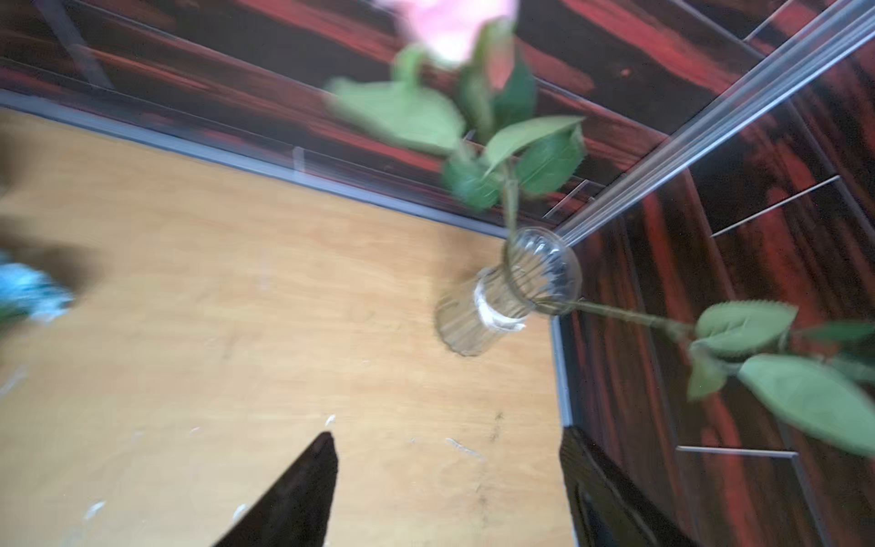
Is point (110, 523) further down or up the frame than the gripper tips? Down.
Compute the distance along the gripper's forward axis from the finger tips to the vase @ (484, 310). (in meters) 0.251 m.
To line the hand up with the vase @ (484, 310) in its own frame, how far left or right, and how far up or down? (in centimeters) Right: 4.9 cm, down: 11.8 cm.
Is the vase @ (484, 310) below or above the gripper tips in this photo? Above.
